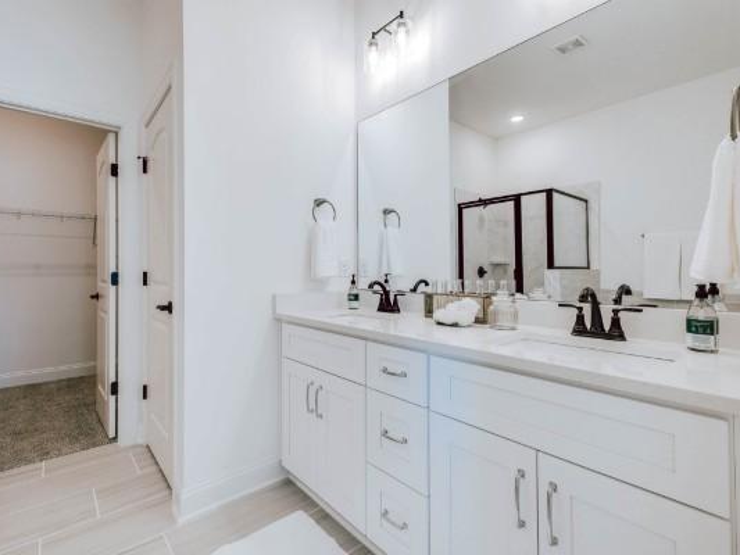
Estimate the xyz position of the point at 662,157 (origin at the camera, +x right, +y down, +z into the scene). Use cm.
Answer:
(95, -39, 124)

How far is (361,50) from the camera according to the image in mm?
2322

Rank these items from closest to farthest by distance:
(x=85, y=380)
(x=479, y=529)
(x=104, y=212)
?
1. (x=479, y=529)
2. (x=104, y=212)
3. (x=85, y=380)

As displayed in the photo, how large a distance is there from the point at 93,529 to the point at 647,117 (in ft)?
8.73

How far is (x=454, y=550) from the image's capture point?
110 cm

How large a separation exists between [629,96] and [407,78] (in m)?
1.11

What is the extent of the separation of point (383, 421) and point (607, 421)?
2.33ft

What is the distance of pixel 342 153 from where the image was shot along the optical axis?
228cm

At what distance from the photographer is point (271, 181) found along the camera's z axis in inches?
76.0

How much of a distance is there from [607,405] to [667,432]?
0.35ft

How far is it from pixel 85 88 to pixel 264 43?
1.21m

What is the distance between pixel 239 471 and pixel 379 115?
2.06 meters

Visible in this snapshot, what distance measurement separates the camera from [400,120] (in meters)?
2.11

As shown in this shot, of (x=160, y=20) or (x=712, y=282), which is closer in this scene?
(x=712, y=282)

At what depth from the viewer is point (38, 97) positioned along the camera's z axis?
205 cm

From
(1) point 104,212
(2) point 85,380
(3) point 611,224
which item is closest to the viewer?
(3) point 611,224

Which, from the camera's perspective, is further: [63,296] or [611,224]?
[63,296]

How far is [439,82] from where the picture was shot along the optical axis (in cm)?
189

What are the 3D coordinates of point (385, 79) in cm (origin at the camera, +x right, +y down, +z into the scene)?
(9, -115, 218)

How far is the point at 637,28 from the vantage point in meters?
1.30

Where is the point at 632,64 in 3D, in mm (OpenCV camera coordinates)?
(903, -735, 1313)

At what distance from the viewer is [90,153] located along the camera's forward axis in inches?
146

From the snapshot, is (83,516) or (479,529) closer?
(479,529)
